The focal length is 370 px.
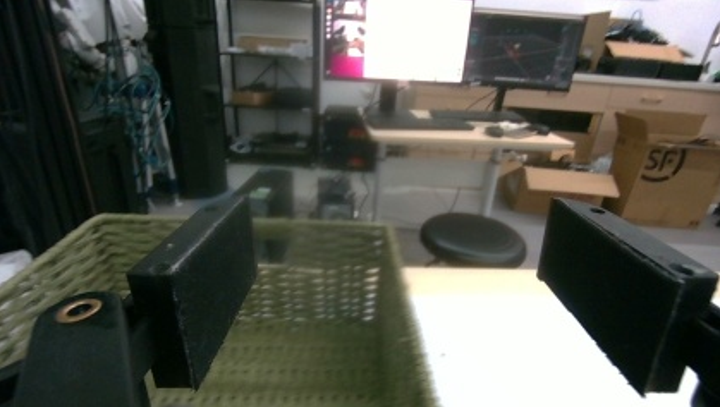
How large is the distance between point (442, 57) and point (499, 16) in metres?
0.342

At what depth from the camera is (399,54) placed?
5.016ft

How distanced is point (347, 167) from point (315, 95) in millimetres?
580

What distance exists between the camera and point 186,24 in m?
1.885

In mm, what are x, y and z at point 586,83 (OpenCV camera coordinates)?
(1476, -783, 2409)

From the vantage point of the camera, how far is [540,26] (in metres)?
1.620

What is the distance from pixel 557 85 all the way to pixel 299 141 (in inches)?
73.31

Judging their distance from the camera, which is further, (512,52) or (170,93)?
(170,93)

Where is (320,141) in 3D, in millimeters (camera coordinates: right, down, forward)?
(-295, -461, 2799)

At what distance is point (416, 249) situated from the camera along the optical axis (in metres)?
1.865

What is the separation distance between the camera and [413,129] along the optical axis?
1.447m

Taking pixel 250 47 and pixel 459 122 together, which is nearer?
pixel 459 122

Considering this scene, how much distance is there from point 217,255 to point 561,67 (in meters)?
1.947

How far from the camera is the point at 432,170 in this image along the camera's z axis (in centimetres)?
185.3

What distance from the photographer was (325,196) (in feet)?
5.076

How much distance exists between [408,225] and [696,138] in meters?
1.859

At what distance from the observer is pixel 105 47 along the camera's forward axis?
1.869m

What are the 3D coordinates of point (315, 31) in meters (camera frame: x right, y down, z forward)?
(-0.318, -1.220, 2.651)

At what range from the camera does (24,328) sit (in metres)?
0.248

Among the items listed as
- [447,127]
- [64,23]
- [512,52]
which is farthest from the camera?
[64,23]

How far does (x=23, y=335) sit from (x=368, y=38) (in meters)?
1.484

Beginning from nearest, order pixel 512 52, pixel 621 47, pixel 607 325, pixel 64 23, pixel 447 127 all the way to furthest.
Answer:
pixel 607 325
pixel 447 127
pixel 512 52
pixel 64 23
pixel 621 47

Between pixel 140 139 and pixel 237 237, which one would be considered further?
pixel 140 139
